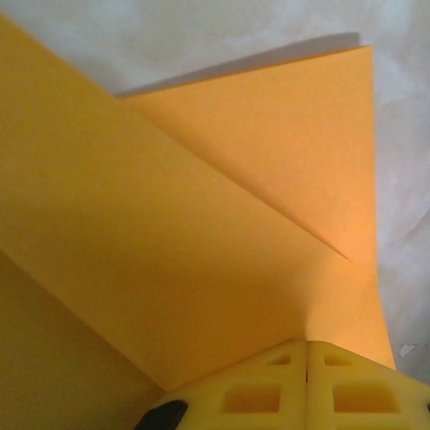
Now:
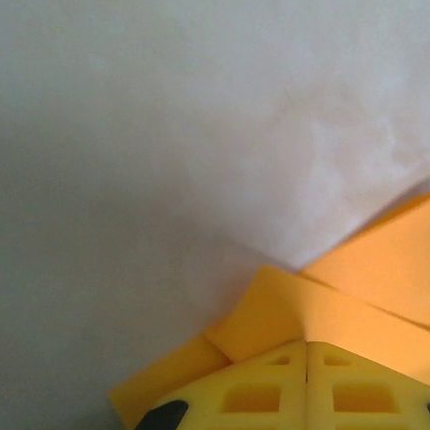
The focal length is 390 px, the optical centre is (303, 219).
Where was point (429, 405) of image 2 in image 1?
on the gripper
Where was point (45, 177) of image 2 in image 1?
out of view
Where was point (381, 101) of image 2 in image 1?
out of view
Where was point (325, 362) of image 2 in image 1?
on the gripper
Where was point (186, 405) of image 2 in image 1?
on the gripper
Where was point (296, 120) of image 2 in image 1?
out of view
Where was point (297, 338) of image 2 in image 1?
moved
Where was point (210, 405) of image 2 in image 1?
on the gripper
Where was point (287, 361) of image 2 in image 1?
on the gripper
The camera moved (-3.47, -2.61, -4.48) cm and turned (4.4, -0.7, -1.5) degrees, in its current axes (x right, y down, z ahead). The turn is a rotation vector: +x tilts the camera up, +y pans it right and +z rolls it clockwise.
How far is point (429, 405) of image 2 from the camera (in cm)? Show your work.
Match in image 1: it moves with the camera, so can't triangulate
Estimated depth: about 6.3 cm
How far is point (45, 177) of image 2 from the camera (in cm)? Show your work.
Match in image 1: out of view, so can't triangulate
Estimated depth: about 5.3 cm
